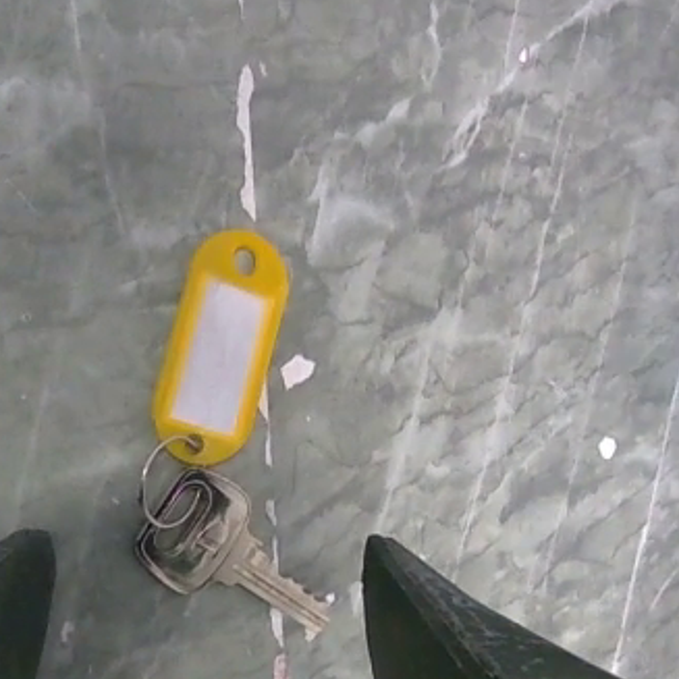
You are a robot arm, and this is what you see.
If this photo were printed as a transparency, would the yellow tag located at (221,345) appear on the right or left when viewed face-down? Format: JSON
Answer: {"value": "right"}
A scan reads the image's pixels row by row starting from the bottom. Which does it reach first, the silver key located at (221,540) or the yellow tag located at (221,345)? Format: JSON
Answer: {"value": "the silver key"}
